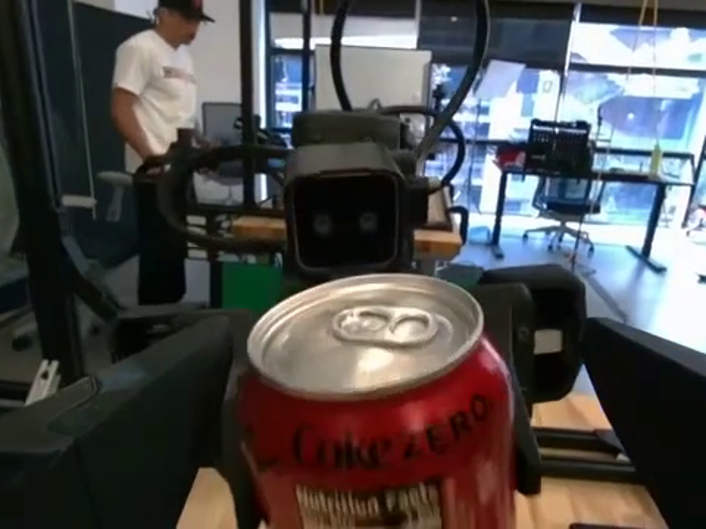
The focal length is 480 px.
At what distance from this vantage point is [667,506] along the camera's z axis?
0.080 meters

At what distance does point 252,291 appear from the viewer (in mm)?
1705

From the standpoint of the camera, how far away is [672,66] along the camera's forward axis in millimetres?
3756

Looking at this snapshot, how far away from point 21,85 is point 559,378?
1.836ft

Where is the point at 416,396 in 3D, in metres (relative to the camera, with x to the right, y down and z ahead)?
(0.013, 0.026, 0.094)

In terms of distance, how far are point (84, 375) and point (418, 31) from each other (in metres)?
3.823

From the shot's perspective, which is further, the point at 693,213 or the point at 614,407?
the point at 693,213

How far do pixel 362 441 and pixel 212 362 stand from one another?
0.110 ft

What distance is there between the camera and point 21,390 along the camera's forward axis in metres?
0.669

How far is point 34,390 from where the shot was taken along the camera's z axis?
0.580 metres

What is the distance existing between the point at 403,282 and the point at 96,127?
3160mm

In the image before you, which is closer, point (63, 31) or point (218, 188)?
point (218, 188)

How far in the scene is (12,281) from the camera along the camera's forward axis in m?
2.542

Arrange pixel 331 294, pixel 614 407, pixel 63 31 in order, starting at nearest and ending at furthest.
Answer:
pixel 614 407, pixel 331 294, pixel 63 31

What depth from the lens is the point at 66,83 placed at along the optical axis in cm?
269.7

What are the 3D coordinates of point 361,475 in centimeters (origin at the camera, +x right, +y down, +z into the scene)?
(0.2, 4.2, 9.4)

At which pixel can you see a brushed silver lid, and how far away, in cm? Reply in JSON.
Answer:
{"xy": [364, 331], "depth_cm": 11.2}

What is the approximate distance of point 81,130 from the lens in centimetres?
269.8
